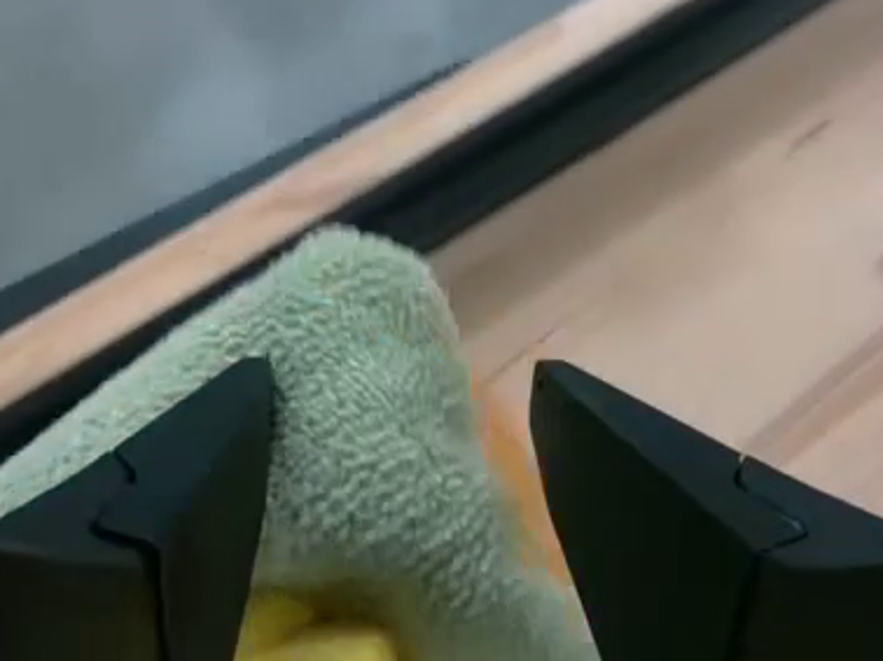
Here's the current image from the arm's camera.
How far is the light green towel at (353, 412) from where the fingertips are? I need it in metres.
approx. 0.013 meters
